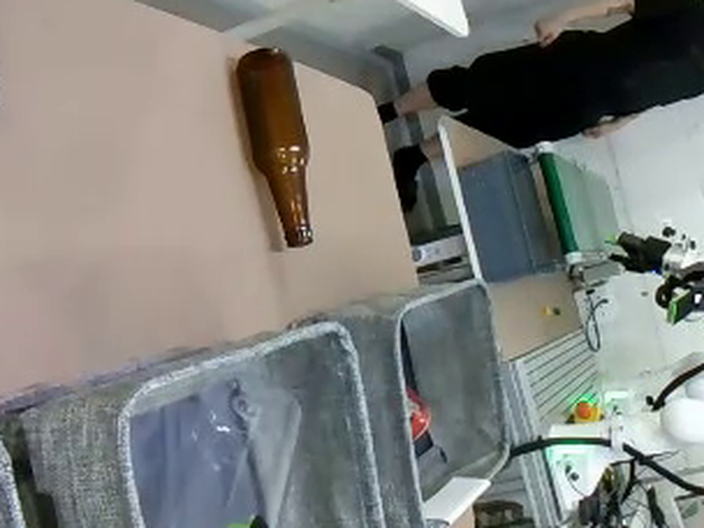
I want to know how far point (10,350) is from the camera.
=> about 49.6 centimeters
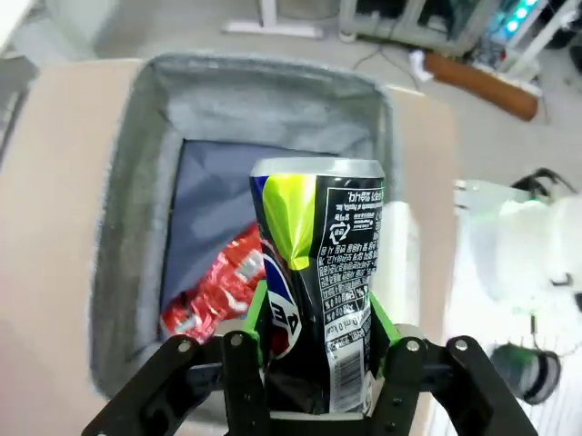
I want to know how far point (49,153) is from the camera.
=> about 33.7 centimeters
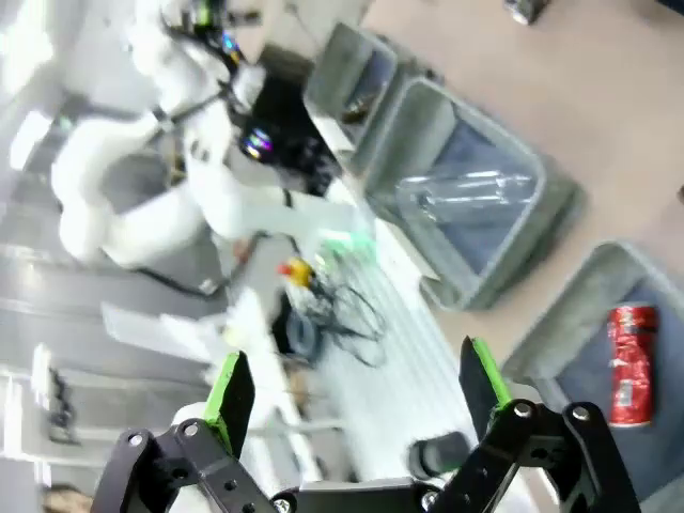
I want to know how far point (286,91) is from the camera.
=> about 191.3 centimeters
